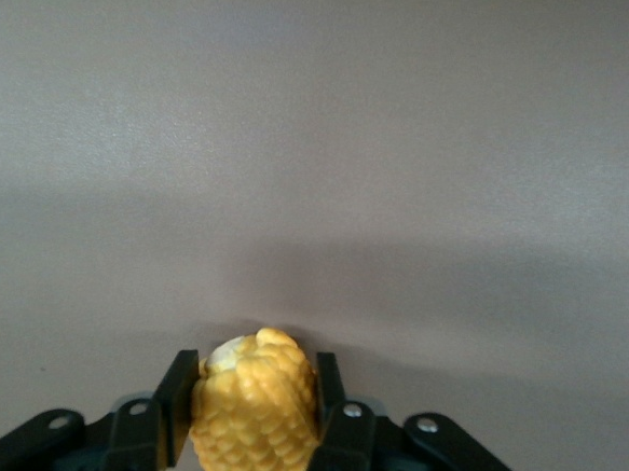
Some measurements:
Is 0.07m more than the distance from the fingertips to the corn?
Yes.

